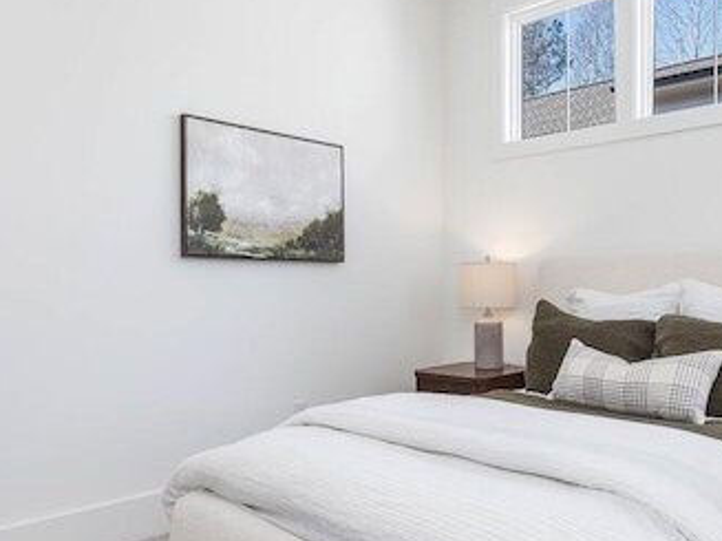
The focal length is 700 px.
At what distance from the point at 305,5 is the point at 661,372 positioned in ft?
8.56

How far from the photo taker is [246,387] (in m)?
3.48

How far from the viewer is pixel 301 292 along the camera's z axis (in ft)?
12.1

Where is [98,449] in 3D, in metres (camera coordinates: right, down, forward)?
(-1.04, 0.73, 3.03)

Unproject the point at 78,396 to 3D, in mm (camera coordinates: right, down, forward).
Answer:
(-1096, 504, 2976)

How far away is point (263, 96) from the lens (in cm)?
355

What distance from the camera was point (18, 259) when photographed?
2830 millimetres

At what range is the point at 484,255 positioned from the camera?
13.6 feet

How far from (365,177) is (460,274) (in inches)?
30.5

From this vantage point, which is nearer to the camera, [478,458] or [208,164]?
[478,458]

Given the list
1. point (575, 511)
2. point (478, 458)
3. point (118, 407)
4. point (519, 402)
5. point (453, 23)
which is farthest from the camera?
point (453, 23)

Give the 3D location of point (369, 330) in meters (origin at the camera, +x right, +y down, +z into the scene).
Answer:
(0.07, 0.34, 4.00)

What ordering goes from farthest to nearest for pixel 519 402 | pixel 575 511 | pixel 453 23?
1. pixel 453 23
2. pixel 519 402
3. pixel 575 511

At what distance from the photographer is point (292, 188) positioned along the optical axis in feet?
11.9

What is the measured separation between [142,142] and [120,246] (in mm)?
454

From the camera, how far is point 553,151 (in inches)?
148

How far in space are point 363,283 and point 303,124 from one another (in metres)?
0.92

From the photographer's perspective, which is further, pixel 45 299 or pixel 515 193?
pixel 515 193

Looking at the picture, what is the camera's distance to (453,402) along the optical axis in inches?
95.0

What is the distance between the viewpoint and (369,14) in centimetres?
403

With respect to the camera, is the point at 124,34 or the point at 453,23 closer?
the point at 124,34

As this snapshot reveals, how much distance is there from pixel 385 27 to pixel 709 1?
179 centimetres

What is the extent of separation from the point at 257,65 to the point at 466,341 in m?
1.99
